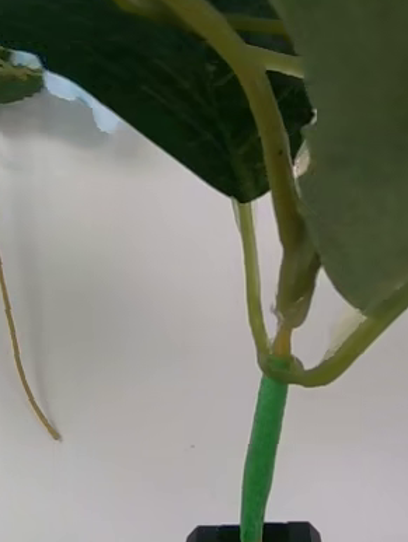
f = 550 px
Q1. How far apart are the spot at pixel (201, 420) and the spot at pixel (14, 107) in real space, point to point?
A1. 22.7cm.

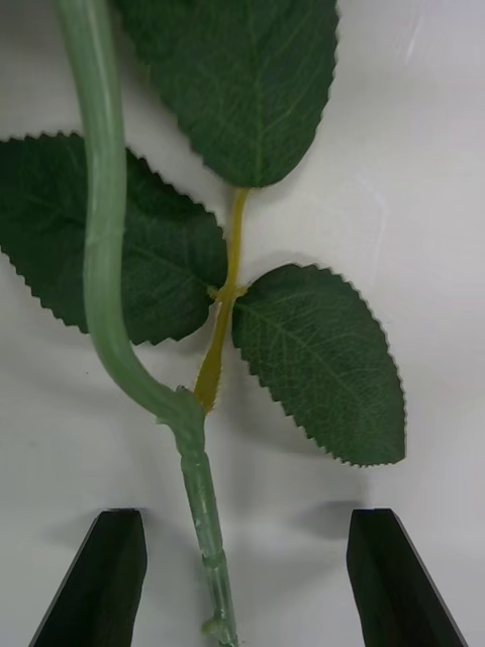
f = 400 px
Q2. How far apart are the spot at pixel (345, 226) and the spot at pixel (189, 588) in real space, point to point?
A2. 10.3cm.

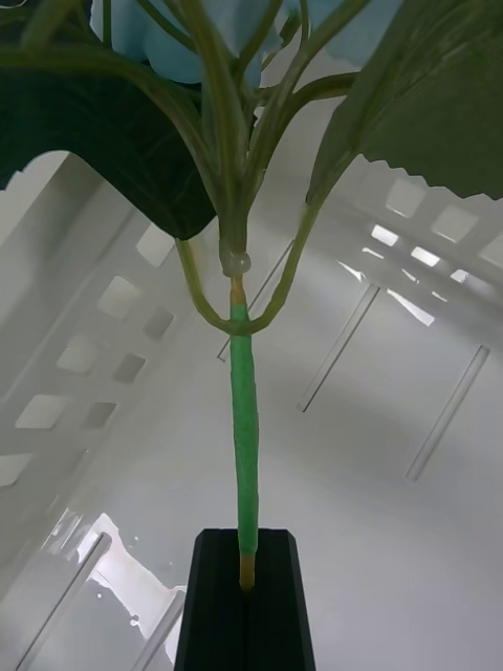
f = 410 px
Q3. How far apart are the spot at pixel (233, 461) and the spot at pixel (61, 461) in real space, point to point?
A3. 8.6cm.

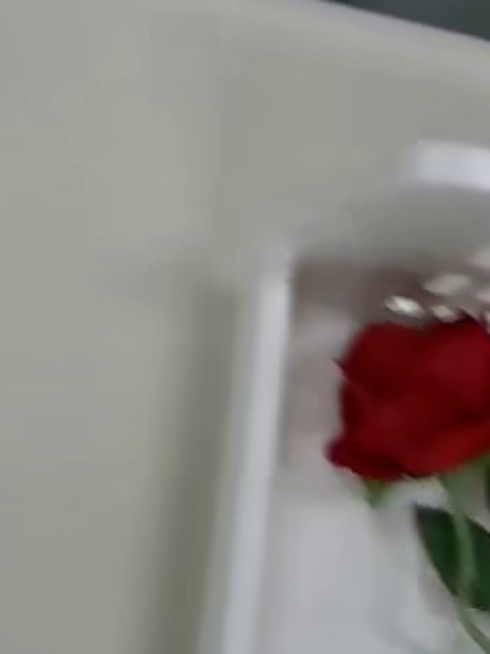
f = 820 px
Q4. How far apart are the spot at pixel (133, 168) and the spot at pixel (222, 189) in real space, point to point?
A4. 4.2cm.

